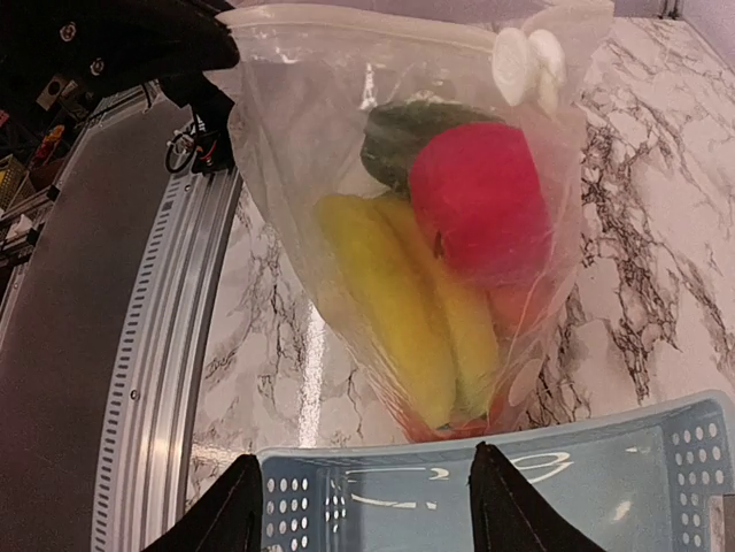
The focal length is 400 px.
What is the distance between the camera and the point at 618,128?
0.349 m

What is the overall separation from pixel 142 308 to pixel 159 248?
82 mm

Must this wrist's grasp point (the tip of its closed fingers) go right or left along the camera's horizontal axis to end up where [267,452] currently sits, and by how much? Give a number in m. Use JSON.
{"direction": "left", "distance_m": 0.055}

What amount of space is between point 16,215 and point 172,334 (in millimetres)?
697

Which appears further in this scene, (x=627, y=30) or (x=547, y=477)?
(x=627, y=30)

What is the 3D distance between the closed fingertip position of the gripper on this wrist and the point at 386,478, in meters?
0.200

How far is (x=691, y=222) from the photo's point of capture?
279 millimetres

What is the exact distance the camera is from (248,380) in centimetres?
33.8

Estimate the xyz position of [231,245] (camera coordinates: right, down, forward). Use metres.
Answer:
(-0.140, -0.031, 0.421)

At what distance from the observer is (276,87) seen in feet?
0.291

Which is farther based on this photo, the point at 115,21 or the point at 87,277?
the point at 87,277

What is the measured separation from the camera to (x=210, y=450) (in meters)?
0.315

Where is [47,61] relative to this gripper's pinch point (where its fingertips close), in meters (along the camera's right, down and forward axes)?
(-0.117, -0.131, 0.008)

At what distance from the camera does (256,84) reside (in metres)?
0.089

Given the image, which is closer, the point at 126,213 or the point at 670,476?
the point at 670,476

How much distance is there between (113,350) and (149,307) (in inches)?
2.88

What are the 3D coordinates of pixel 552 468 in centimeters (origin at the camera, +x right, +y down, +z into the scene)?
(13.7, 13.7, 23.3)

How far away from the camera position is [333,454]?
205 millimetres

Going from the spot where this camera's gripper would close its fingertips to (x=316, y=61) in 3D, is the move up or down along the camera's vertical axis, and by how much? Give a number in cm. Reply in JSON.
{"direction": "up", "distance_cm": 10.0}

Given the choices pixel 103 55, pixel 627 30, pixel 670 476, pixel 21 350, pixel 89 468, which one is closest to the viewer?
pixel 103 55

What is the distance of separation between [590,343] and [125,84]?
1.078ft

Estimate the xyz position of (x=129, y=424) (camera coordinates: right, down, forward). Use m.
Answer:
(-0.243, 0.160, 0.351)

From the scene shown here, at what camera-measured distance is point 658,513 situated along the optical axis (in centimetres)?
18.9

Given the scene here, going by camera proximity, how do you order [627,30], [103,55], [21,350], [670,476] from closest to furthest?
[103,55], [670,476], [627,30], [21,350]

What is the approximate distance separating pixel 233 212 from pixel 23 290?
0.489 m

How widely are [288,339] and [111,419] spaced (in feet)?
0.772

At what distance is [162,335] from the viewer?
0.392m
